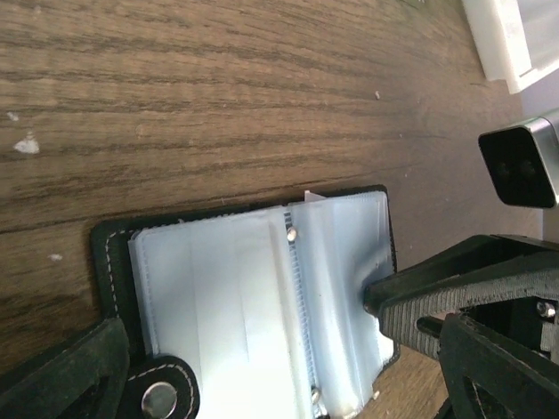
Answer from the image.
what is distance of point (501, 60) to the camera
Estimated at 35.9 centimetres.
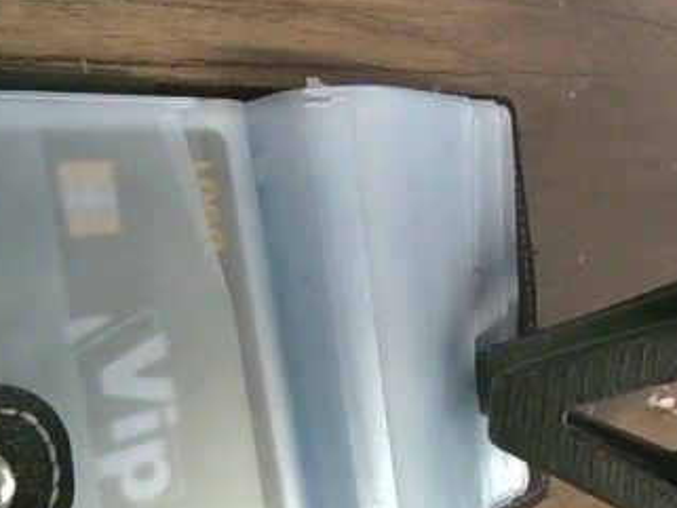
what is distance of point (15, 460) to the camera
Estimated at 9.8 centimetres.
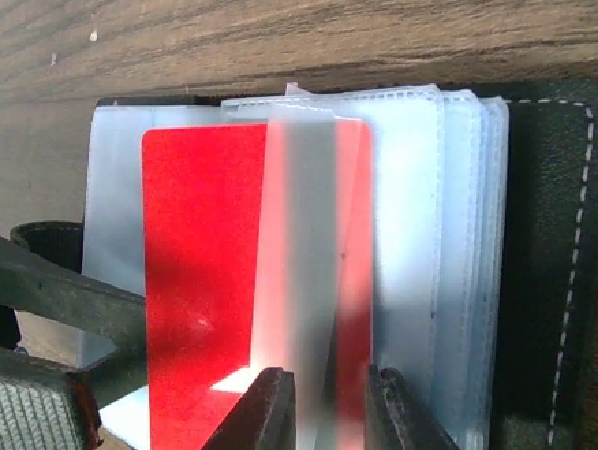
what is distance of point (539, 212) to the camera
Estimated at 7.7 centimetres.
